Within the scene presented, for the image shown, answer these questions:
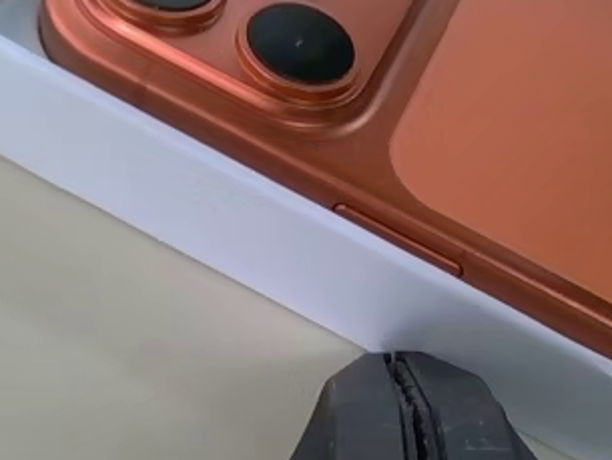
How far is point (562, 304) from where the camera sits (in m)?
0.086

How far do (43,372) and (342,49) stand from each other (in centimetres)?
5.1

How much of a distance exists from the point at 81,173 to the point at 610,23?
3.10 inches

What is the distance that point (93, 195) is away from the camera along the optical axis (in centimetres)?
9.9

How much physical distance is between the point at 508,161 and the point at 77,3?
5.3 centimetres

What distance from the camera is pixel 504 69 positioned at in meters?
0.105

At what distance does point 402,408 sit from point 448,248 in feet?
0.064

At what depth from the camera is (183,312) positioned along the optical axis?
9.7cm

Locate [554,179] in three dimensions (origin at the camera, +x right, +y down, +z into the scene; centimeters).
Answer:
(3.0, -0.6, 9.6)

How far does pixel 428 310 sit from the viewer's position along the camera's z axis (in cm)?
8.8

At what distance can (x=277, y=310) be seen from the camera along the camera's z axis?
0.328ft

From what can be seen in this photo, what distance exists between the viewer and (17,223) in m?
0.097

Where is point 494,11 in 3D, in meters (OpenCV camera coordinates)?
(0.026, -0.030, 0.111)

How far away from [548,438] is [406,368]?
0.024m

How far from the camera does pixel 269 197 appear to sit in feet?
0.282

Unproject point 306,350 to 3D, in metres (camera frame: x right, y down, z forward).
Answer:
(0.000, 0.015, 0.098)

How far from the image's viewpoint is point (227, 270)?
9.9 cm
